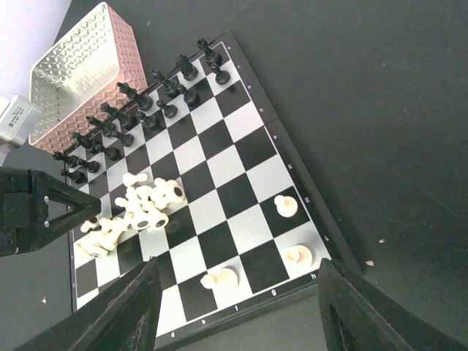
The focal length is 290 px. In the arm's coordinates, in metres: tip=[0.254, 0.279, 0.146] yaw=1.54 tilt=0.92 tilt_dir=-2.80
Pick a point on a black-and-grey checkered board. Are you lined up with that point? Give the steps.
Black-and-grey checkered board: pixel (216, 148)
Where the gripper would land if lowered straight down: (315, 283)
Offset right in the image ≈ -0.080 m
Offset up in the image ≈ 0.122 m
Image right, in the arm's axes = (cos(yaw), sin(yaw)) = (cos(1.54), sin(1.54)) = (0.031, 1.000)
Image up, in the arm's axes = (-sin(yaw), cos(yaw)) = (-1.000, 0.031)
Move = offset right × image right + offset up × image up = -0.080 × (0.031, 1.000) + 0.122 × (-1.000, 0.031) = (-0.124, -0.076) m
New position = tip + move = (0.254, 0.279) + (-0.124, -0.076) = (0.130, 0.203) m
Length of the move = √((-0.124)² + (-0.076)²) = 0.145 m
Lined up (within 0.02 m)? 0.145 ≥ 0.02, so no
